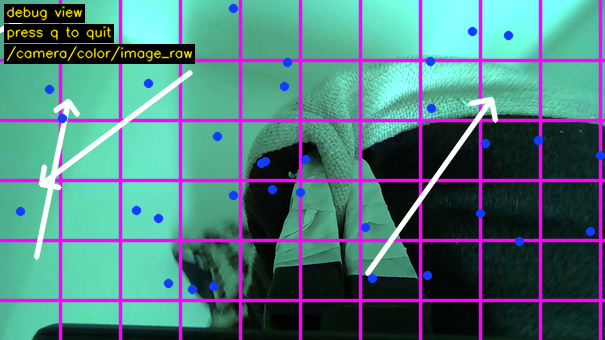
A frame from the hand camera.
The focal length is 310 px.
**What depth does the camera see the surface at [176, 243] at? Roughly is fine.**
32 centimeters

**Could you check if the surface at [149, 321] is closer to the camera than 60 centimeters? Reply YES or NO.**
YES

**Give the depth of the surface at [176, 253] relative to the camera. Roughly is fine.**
32 centimeters

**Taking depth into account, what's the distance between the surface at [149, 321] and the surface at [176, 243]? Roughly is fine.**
8 centimeters

